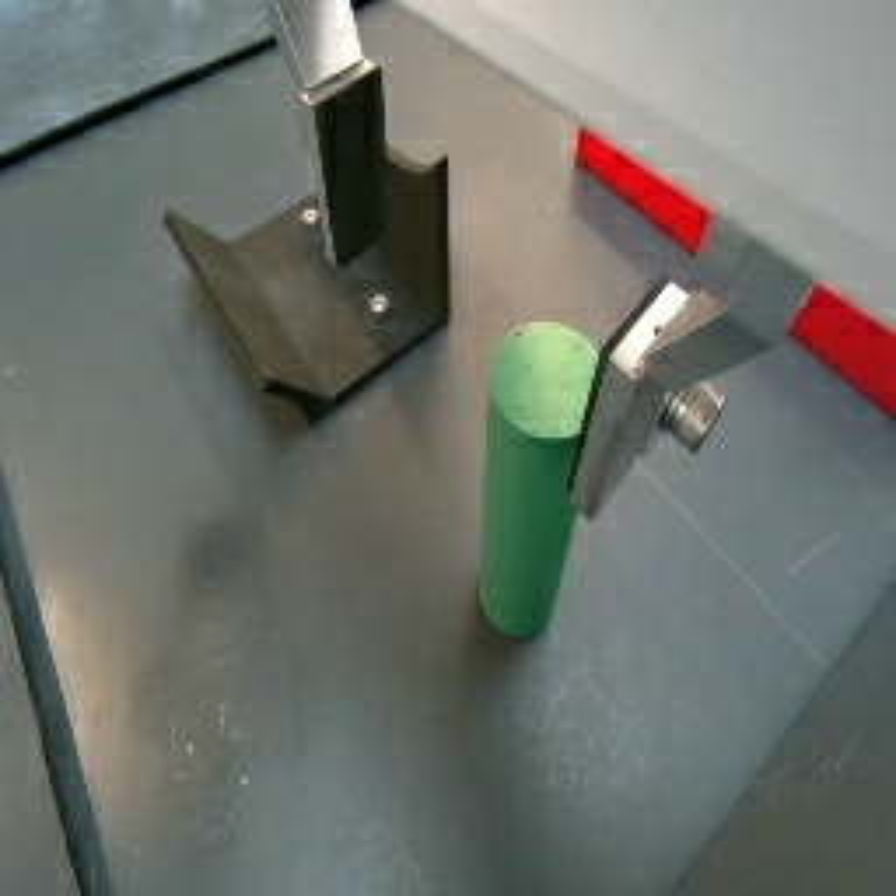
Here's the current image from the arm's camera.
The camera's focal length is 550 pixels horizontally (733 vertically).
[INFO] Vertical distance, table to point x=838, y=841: 1.2 inches.
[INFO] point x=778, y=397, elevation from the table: 0.0 inches.
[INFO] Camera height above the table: 8.4 inches.
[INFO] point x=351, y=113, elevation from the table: 5.3 inches.
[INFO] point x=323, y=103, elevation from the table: 5.5 inches.
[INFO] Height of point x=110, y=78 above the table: 0.6 inches.
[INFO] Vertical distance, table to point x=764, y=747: 0.0 inches.
